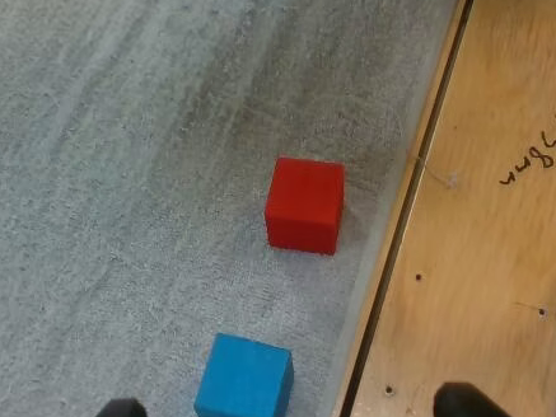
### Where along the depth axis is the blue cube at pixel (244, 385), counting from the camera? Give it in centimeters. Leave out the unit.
38.0

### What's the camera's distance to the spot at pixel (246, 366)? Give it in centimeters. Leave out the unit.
38.5

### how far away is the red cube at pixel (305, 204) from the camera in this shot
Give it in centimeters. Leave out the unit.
43.1

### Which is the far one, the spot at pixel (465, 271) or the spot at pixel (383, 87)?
spot at pixel (383, 87)

